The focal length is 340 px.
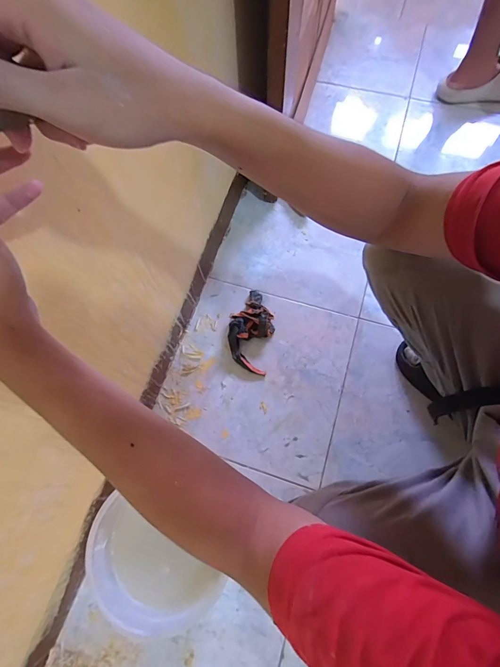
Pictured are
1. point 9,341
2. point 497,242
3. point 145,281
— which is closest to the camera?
point 9,341

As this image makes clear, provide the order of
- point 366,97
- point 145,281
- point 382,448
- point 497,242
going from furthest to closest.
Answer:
1. point 366,97
2. point 382,448
3. point 145,281
4. point 497,242

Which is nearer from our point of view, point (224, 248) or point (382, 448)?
point (382, 448)

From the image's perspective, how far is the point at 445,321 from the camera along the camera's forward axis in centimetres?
44.8

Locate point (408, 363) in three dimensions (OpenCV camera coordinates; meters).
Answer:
(0.347, 0.066, 0.753)

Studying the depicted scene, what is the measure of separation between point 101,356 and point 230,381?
0.34 m

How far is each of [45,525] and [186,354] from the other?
1.357 feet

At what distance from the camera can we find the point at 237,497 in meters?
0.28

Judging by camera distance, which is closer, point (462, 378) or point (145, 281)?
point (462, 378)

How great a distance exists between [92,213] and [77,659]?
2.467 feet

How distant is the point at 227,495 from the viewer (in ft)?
0.92

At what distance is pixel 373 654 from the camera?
0.581 feet

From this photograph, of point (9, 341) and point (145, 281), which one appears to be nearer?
point (9, 341)

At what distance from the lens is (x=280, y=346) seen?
802 mm

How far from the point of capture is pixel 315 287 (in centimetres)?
86.2

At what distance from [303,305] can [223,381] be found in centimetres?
26.7

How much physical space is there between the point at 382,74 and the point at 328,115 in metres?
0.28

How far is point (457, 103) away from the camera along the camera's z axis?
3.536 feet

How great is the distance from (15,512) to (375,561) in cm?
41.5

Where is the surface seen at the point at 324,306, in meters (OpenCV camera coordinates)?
(0.183, -0.066, 0.842)

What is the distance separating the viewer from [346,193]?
30.4 cm

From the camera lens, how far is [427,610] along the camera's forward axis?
0.609 feet

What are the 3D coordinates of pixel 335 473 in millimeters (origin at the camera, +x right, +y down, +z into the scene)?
(174, 286, 704)
